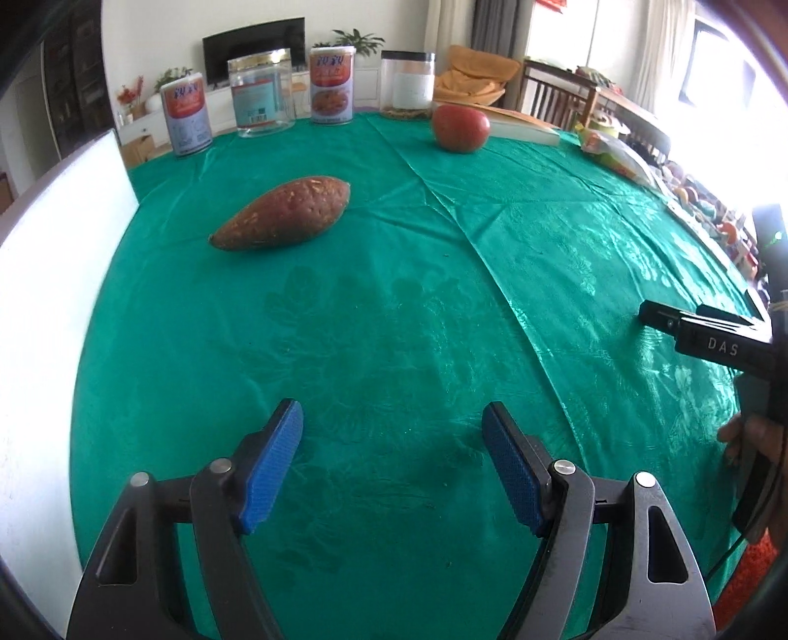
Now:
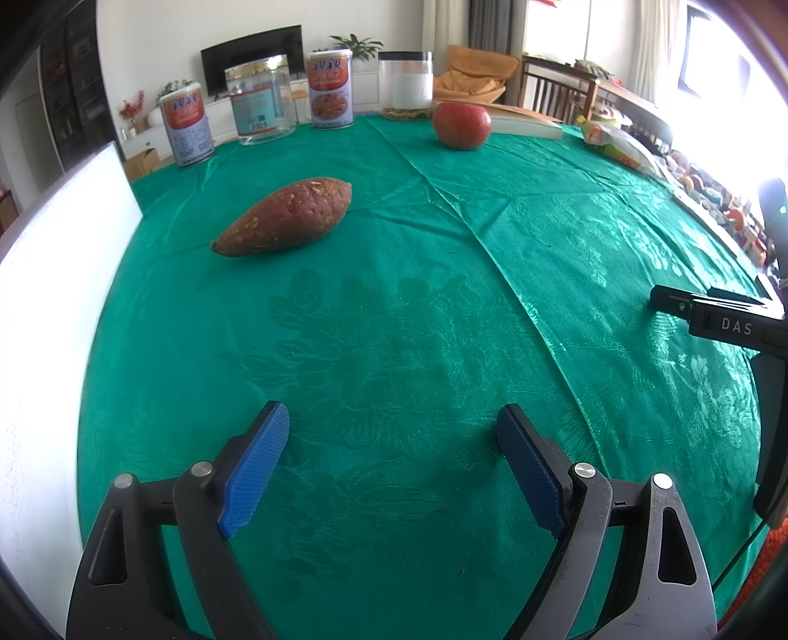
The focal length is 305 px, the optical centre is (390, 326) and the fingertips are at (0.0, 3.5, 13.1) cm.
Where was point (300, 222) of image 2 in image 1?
[299, 220]
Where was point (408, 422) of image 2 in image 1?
[399, 420]
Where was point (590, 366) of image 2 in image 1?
[576, 372]
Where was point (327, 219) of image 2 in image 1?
[325, 217]
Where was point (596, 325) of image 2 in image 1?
[583, 332]
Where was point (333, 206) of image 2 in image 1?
[331, 205]
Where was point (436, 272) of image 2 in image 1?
[430, 274]
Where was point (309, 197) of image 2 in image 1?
[309, 196]
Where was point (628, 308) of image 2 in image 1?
[615, 317]
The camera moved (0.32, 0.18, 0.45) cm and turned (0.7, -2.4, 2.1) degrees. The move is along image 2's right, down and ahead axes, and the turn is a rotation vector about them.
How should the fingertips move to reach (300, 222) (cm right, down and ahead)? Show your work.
Match in image 1: (299, 220)
Lens distortion: small
Without the rotation = (299, 220) rotated by (-0.7, 2.4, -2.1) degrees = (309, 228)
Parallax in x = 309 − 300 = 9 px, too small to triangulate
Depth by eye ≈ 16.4 cm
Right of the camera ≈ -5.2 cm
Down from the camera ≈ -6.0 cm
Offset = (right, down, depth) − fingertips = (-5.2, -6.0, 16.4) − (0.0, 3.5, 13.1) = (-5.2, -9.5, 3.3) cm
Would the fingertips close on that exact spot? no
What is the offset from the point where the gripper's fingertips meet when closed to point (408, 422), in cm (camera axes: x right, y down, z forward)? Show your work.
Match in image 1: (399, 420)
Lens distortion: small
Without the rotation = (399, 420) rotated by (-0.7, 2.4, -2.1) degrees = (415, 424)
Parallax in x = 415 − 408 = 7 px, too small to triangulate
Depth by eye ≈ 11.8 cm
Right of the camera ≈ 0.7 cm
Down from the camera ≈ 3.9 cm
Offset = (right, down, depth) − fingertips = (0.7, 3.9, 11.8) − (0.0, 3.5, 13.1) = (0.7, 0.4, -1.3) cm
Would the fingertips close on that exact spot? yes
